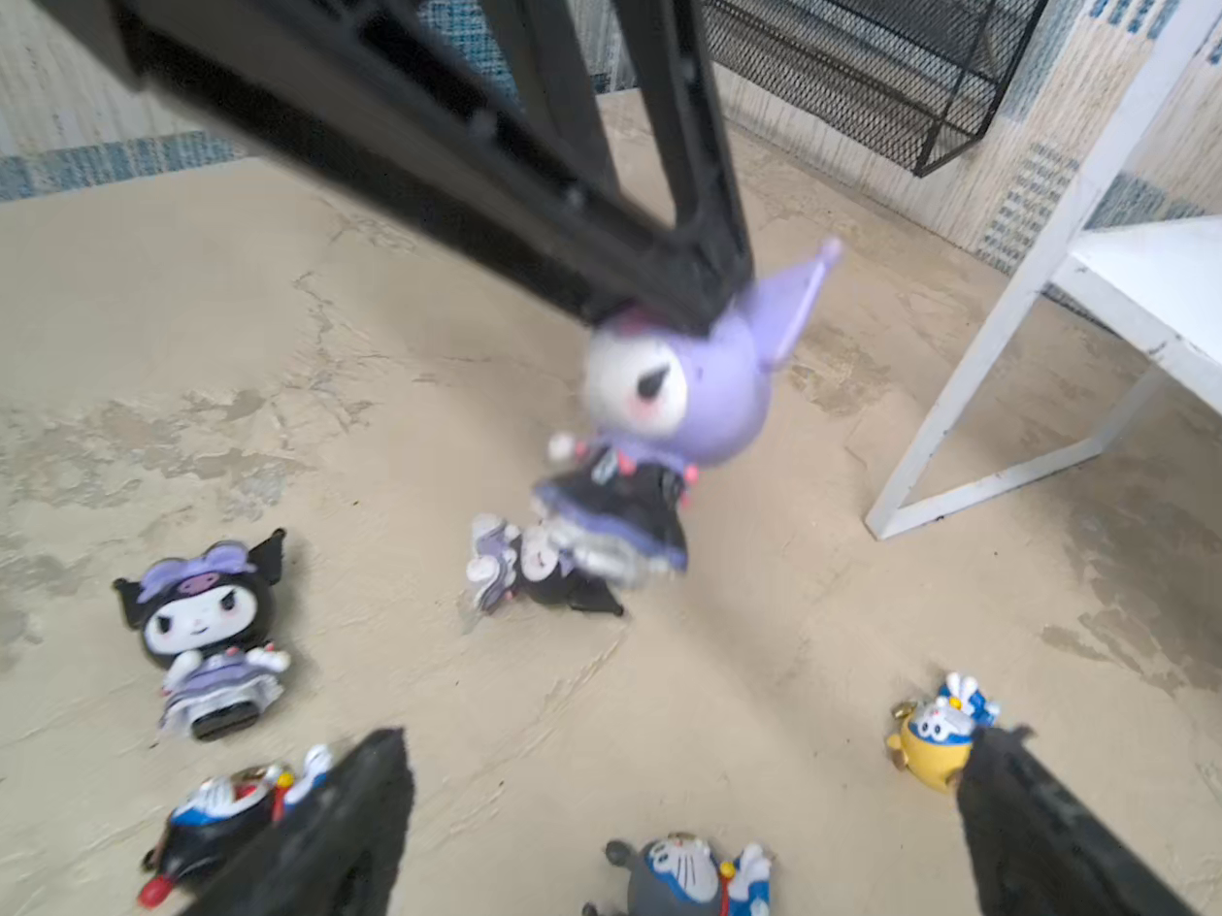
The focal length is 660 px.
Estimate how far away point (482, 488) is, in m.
0.309
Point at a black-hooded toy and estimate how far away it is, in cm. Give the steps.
Pixel: (197, 605)
Edge pixels: (198, 557), (251, 722)
Size in pixels = √((251 − 198)² + (722 − 557)²) = 173 px
Actual size ≈ 5.5 cm
Distance from the camera = focal length × actual size / size in pixels = 660 × 5.5 / 173 = 21.0 cm
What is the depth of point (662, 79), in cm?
9.6
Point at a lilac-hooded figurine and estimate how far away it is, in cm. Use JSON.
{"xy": [676, 395], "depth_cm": 10.9}
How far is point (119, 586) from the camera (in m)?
0.229
